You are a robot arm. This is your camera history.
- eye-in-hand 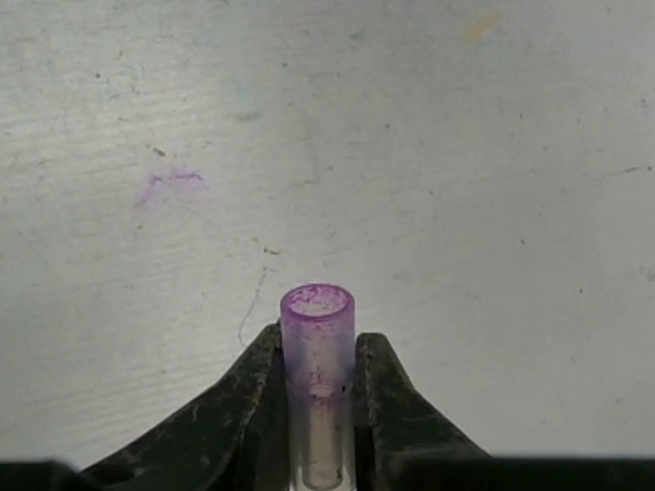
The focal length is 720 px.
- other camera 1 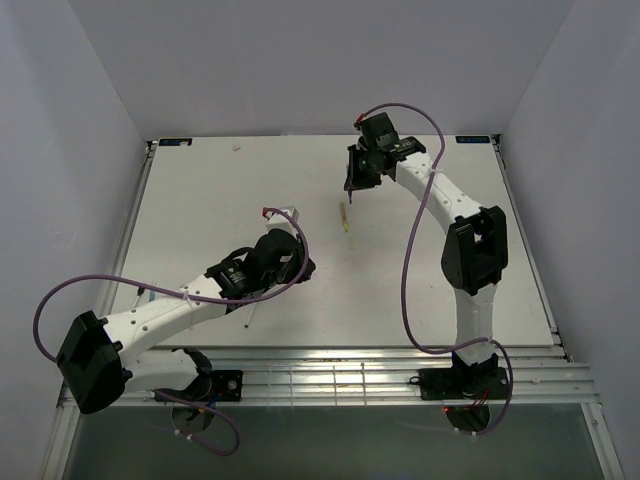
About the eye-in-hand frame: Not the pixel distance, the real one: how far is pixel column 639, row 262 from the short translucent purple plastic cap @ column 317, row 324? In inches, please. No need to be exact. about 11 inches
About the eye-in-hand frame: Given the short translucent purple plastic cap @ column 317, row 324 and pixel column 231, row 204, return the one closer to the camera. the short translucent purple plastic cap @ column 317, row 324
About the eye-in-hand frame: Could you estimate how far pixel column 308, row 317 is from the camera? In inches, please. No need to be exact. about 5 inches
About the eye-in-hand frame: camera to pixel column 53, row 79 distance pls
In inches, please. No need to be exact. about 10 inches
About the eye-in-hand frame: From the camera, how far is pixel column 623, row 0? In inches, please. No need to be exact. about 14 inches
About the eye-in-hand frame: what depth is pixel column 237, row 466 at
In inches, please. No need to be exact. about 3 inches
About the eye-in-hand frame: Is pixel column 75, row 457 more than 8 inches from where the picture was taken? yes
